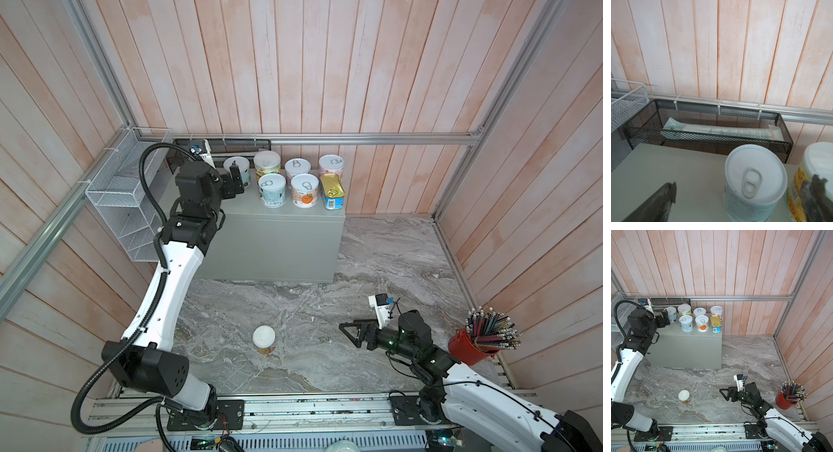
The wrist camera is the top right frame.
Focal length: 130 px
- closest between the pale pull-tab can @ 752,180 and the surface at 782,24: pale pull-tab can @ 752,180
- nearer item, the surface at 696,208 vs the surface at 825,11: surface at 696,208
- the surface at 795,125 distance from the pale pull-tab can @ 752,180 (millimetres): 325
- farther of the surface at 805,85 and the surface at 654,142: surface at 805,85
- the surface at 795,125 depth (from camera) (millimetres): 393
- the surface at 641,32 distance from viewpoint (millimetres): 325
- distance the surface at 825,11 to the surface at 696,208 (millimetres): 418
